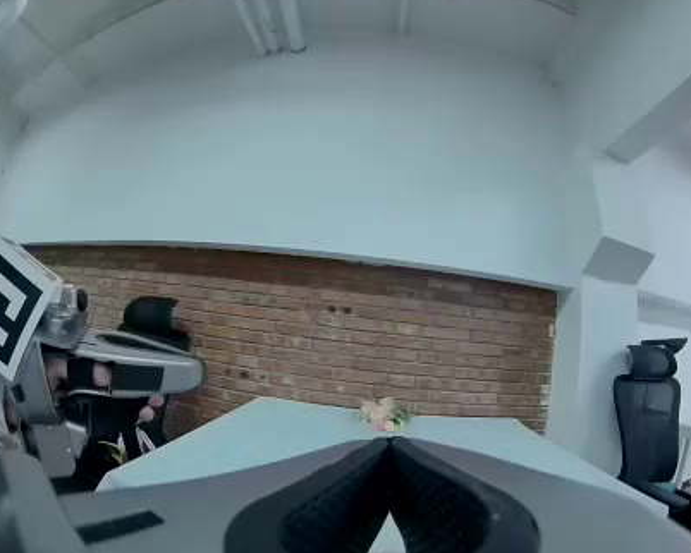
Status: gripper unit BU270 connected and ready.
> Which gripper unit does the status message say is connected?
BU270
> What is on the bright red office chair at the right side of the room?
The chair there is black, not red.
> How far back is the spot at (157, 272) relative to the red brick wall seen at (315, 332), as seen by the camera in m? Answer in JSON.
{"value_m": 0.18}
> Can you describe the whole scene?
A gripper points towards a white table in a room with a brick lower wall and a plain pale wall above it. A small bunch of pink and cream flowers is on the table, and a black office chair stands at the right. At the left, a hand is partly visible with another grey device that has a black and white marker on it.
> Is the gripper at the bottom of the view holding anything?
No, its jaws don't appear to be holding anything.
